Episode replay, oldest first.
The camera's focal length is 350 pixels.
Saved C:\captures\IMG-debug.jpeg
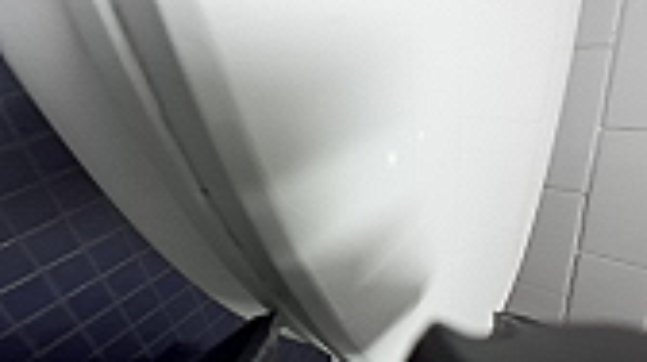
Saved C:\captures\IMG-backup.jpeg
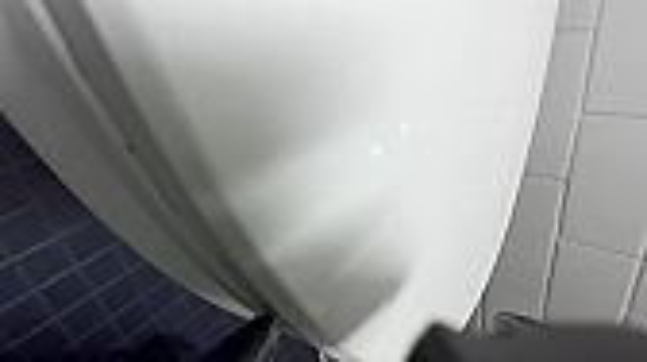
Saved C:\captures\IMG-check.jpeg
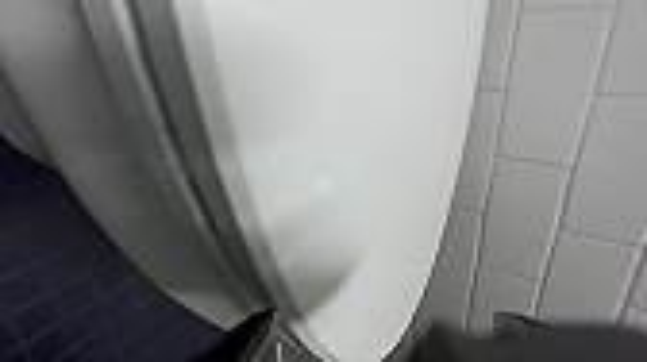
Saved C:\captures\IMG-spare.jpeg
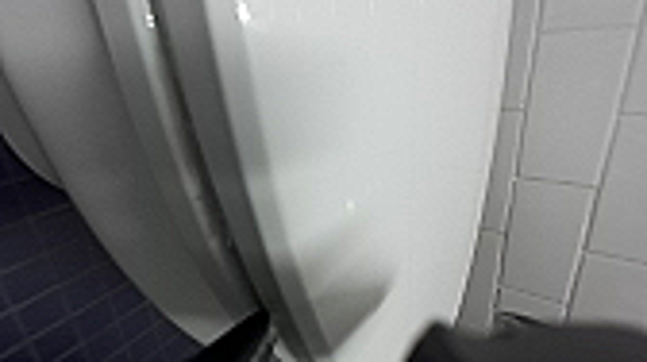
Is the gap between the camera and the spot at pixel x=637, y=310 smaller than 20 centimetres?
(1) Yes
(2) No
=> 2
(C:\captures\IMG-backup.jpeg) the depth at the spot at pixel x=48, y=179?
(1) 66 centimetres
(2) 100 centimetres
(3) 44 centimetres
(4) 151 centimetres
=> 3
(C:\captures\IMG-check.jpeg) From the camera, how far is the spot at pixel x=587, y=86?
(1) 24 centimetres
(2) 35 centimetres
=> 2
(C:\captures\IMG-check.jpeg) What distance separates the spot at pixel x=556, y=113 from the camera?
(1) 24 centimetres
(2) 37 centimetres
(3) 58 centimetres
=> 2
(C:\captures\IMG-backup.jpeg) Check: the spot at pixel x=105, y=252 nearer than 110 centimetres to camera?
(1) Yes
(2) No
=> 1
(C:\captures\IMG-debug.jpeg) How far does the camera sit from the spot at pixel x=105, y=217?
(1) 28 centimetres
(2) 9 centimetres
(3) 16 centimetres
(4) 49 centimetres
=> 4
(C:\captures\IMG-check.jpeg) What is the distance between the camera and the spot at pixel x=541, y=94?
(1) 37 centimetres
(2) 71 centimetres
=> 1
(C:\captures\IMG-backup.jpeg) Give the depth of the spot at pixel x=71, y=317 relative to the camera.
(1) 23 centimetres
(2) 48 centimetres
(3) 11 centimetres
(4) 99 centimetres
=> 2
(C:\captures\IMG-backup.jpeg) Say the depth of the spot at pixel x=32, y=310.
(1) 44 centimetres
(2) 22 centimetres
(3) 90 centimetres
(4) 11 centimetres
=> 1
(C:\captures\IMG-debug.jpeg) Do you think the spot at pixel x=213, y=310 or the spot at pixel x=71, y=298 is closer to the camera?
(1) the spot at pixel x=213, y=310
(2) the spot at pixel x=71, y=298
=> 2
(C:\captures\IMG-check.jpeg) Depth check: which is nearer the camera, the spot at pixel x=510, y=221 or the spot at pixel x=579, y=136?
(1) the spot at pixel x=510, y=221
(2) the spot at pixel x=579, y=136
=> 2
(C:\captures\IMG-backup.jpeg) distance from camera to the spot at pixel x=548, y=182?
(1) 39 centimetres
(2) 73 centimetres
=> 1
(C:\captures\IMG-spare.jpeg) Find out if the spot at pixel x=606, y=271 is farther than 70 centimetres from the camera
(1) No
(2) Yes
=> 1
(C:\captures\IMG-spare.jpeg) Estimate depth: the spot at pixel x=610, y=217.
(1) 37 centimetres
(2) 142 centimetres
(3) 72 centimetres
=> 1
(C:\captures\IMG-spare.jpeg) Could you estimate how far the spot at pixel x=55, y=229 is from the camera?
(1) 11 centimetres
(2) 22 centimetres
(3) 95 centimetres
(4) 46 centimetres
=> 4
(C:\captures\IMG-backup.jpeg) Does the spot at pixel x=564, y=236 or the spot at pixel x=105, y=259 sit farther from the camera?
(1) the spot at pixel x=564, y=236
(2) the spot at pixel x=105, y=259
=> 2
